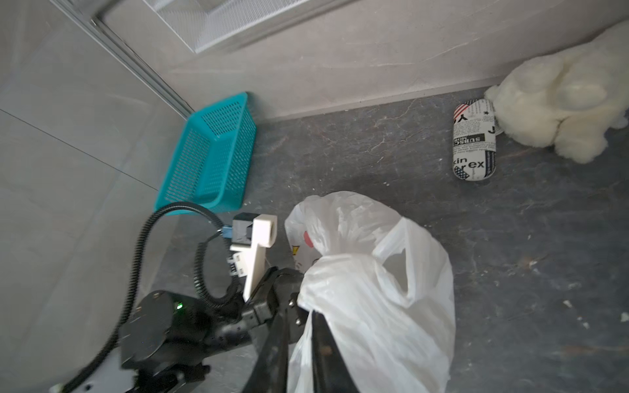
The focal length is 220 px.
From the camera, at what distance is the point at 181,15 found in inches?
17.39

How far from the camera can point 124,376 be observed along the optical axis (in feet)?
0.749

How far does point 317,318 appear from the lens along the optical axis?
8.7cm

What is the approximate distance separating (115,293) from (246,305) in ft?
2.195

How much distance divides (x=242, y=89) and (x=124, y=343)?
622mm

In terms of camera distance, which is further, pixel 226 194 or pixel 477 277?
pixel 226 194

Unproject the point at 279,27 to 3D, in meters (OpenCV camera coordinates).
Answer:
(-0.050, -0.346, 0.483)

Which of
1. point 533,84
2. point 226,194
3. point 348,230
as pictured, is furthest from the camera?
point 226,194

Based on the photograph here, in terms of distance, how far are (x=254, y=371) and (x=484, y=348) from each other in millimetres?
392

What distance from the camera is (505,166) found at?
0.385 m

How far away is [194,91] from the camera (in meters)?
0.725

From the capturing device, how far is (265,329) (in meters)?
0.220

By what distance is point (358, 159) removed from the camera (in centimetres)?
51.9

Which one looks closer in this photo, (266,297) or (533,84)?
(266,297)

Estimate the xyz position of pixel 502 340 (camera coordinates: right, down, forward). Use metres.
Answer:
(0.277, 0.185, 0.304)

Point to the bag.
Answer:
(374,307)

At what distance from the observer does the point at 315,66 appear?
54.1 centimetres

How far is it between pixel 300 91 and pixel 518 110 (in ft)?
1.520
